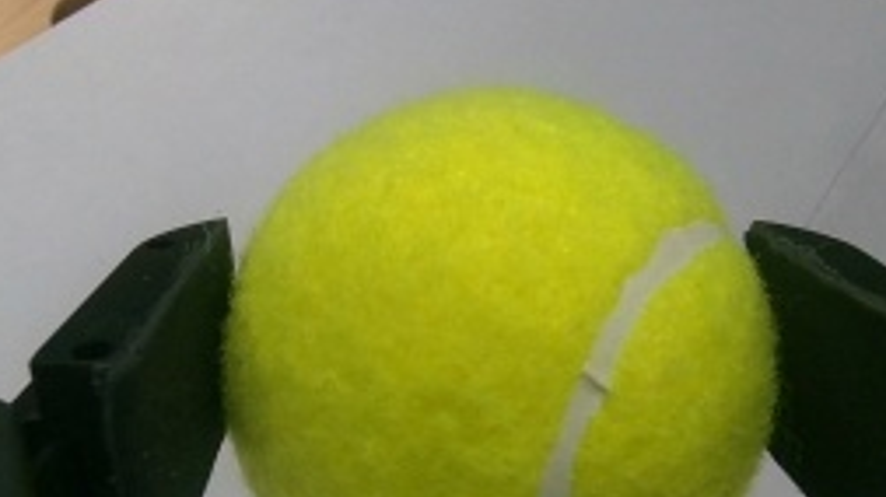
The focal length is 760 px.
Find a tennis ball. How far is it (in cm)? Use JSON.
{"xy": [502, 323], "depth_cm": 7.7}
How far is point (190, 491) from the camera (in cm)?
9.2
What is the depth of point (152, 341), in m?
0.080
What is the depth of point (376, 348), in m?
0.080
